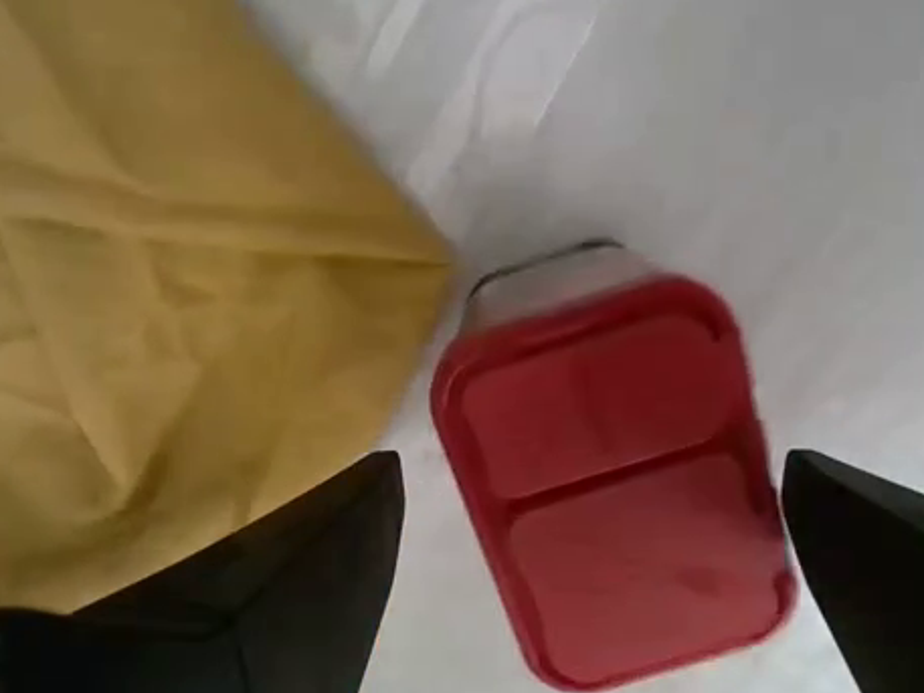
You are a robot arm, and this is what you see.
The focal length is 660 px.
Q1. fingers -> the lid: lateral, vertical, depth? Answer in cm.
A1. 0.1 to the right, 0.3 up and 0.4 back

